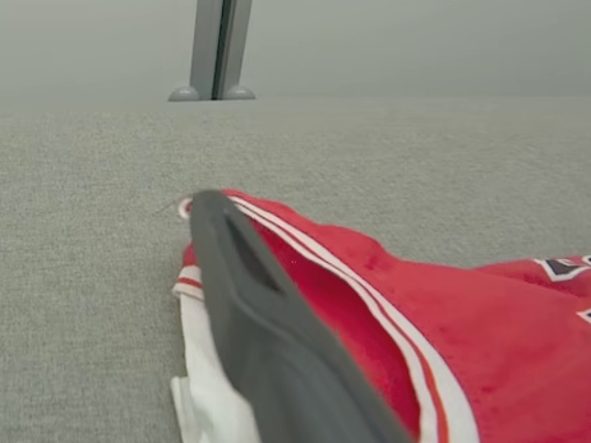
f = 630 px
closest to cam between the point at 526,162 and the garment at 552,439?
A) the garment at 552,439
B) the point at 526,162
A
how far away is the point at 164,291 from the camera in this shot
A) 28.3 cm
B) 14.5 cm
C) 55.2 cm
A
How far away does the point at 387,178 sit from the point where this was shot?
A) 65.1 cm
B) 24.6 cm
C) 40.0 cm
C
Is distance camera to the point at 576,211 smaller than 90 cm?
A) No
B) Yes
B
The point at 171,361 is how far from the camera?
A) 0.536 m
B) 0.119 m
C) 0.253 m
C
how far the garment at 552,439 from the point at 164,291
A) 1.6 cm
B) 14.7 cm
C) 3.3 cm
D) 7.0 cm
B
